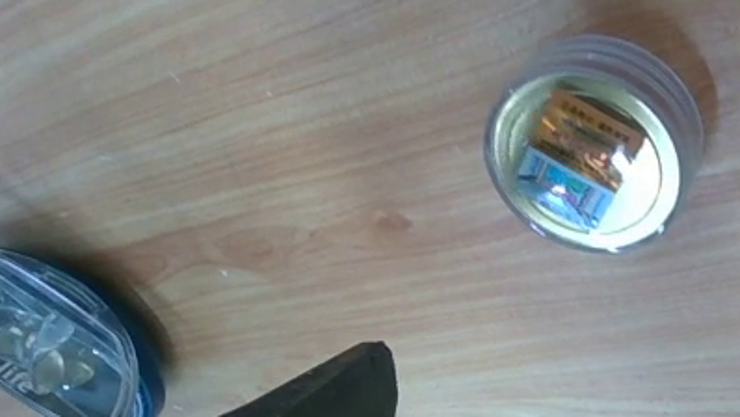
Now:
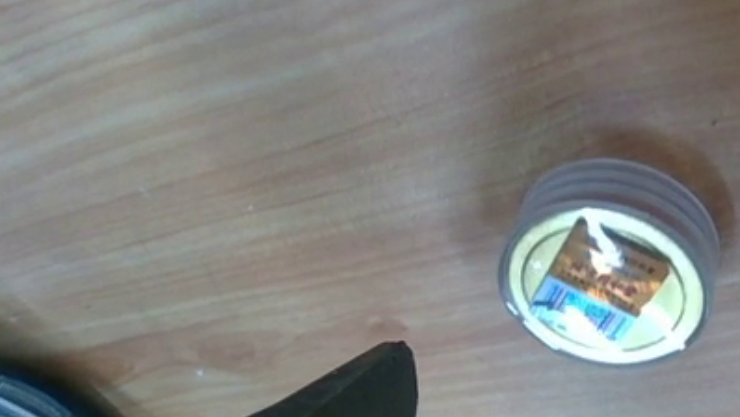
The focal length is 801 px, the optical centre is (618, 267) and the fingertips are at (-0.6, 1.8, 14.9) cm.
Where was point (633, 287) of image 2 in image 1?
[610, 158]
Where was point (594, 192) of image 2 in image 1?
[575, 60]
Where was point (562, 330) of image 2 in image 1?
[545, 208]
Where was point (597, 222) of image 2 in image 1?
[575, 86]
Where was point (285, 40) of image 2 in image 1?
out of view
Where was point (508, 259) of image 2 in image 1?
[493, 129]
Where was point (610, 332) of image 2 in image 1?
[591, 210]
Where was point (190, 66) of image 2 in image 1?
out of view
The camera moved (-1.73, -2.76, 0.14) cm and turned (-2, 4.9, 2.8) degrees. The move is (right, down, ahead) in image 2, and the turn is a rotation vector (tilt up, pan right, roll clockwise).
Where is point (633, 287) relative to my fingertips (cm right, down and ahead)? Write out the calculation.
Match in image 1: (610, 158)
Lens distortion: small
Without the rotation = (610, 158) rotated by (2, -4.9, -2.8) degrees = (535, 131)
Disparity in y = 131 − 287 = -156 px
Pixels from centre = 131 − 267 = -136 px
Depth = (focal length × move down − pixels from centre × move ahead) / disparity = (801 × (-2.76) − (-136) × 0.14) / (-156) = (-2210.76 − (-19.04)) / (-156) = -2191.72 / (-156) = 14.0 cm
Right of the camera = (x − centre x) × depth / focal length = (633 − 618) × 14.0 / 801 = 0.3 cm
Down from the camera = (y − centre y) × depth / focal length = (287 − 267) × 14.0 / 801 = 0.3 cm
Offset = (right, down, depth) − fingertips = (0.3, 0.3, 14.0) − (-0.6, 1.8, 14.9) = (0.9, -1.5, -0.9) cm
Would closing now pinch that exact spot? maybe
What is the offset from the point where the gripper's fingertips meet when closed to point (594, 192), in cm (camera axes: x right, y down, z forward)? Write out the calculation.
Match in image 1: (575, 60)
Lens distortion: small
Without the rotation = (575, 60) rotated by (2, -4.9, -2.8) degrees = (494, 32)
Disparity in y = 32 − 192 = -160 px
Pixels from centre = 32 − 267 = -235 px
Depth = (focal length × move down − pixels from centre × move ahead) / disparity = (801 × (-2.76) − (-235) × 0.14) / (-160) = (-2210.76 − (-32.9)) / (-160) = -2177.86 / (-160) = 13.6 cm
Right of the camera = (x − centre x) × depth / focal length = (594 − 618) × 13.6 / 801 = -0.4 cm
Down from the camera = (y − centre y) × depth / focal length = (192 − 267) × 13.6 / 801 = -1.3 cm
Offset = (right, down, depth) − fingertips = (-0.4, -1.3, 13.6) − (-0.6, 1.8, 14.9) = (0.2, -3.1, -1.3) cm
Would closing now pinch that exact spot? no
